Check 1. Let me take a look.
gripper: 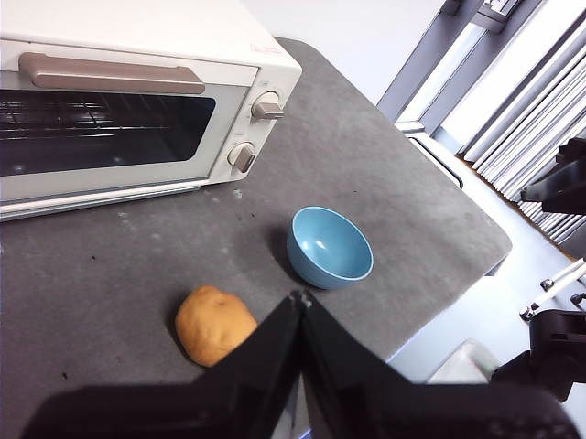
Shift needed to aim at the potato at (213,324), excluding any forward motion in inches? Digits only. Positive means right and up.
-3.1, -6.0
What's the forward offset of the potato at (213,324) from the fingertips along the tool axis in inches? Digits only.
8.6
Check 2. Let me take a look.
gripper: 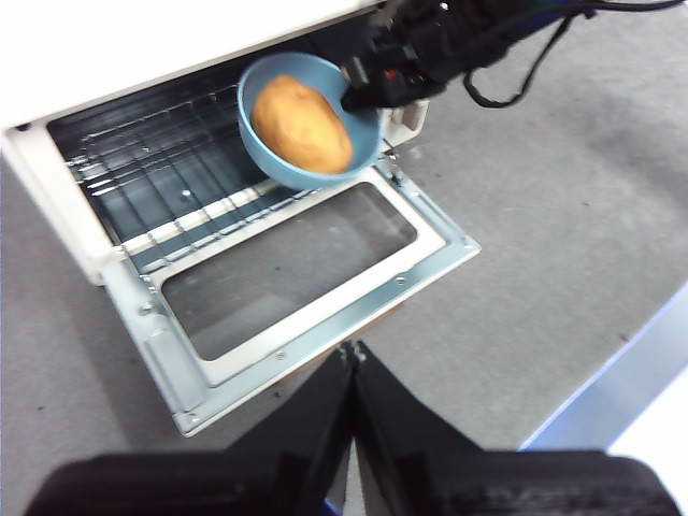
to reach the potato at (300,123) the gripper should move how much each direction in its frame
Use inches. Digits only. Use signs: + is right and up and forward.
-1.7, +1.4, +12.1
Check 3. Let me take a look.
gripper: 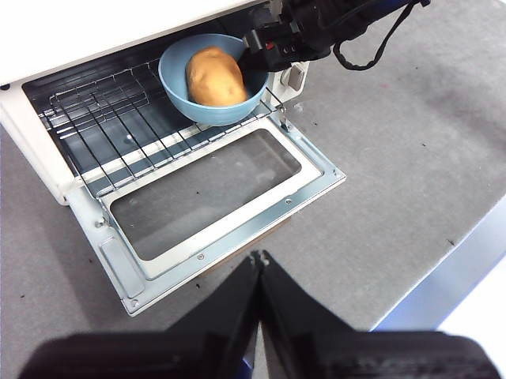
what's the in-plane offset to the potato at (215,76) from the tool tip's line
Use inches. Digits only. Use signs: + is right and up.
-1.9, +1.9
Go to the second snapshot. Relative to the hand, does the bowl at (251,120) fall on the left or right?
left
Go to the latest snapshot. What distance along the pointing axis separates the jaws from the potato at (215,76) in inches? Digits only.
12.0
